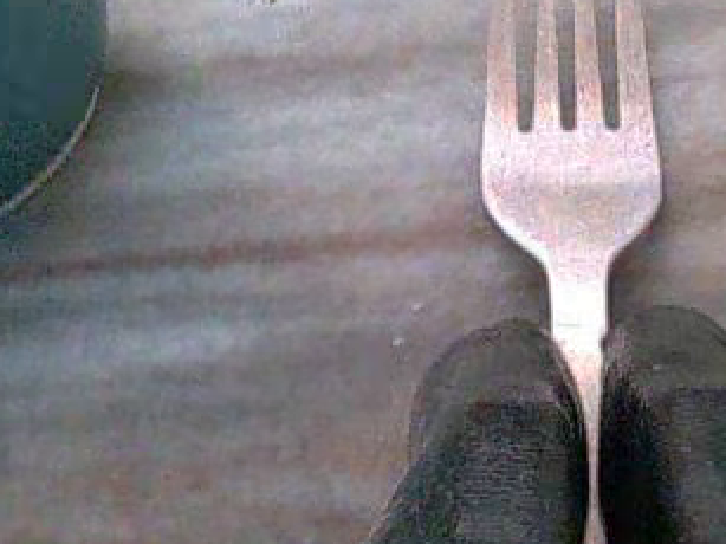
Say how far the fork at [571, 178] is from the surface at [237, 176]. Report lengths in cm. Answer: 5.1cm
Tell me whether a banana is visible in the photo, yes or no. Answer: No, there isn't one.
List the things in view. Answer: A metal fork, two dark gripper fingers, a dark teal object with a curved edge, and a streaked grey-brown surface.
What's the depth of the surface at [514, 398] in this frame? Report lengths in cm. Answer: The depth is 7.6cm.
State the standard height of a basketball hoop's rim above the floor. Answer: 10 feet (about 3.05 m)
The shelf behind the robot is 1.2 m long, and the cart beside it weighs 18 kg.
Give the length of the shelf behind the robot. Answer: 1.2 m
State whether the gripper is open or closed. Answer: The gripper is nearly closed, with its fingers on either side of the fork's handle.
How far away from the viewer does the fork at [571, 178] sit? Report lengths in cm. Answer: Estimated at 11.9cm.
